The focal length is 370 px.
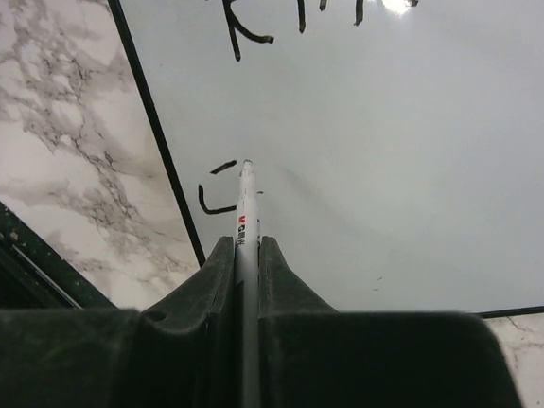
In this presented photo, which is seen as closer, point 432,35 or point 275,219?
point 432,35

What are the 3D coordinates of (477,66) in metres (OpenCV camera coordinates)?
(0.101, -0.068, 0.182)

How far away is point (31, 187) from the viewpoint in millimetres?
361

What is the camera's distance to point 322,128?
200 mm

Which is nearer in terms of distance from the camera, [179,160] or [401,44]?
[401,44]

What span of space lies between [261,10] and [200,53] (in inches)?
1.45

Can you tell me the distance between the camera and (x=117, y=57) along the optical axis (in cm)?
36.7

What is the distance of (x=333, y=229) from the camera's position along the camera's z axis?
233mm

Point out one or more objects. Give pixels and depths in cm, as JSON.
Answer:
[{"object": "curved stroke", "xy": [209, 211], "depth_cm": 23.0}, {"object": "white marker", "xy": [246, 225], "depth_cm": 14.4}]

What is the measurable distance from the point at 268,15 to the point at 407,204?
5.15 inches

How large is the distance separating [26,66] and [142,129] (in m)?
0.158

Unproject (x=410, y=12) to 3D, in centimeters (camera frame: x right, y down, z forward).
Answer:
(6.4, -8.9, 17.1)

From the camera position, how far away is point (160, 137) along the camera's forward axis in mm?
209

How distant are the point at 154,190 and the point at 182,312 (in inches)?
11.00

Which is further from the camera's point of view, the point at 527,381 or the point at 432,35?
the point at 527,381

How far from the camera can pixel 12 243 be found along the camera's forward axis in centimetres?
36.4

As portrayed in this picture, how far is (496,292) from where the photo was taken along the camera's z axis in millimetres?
261

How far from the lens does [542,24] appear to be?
172 mm
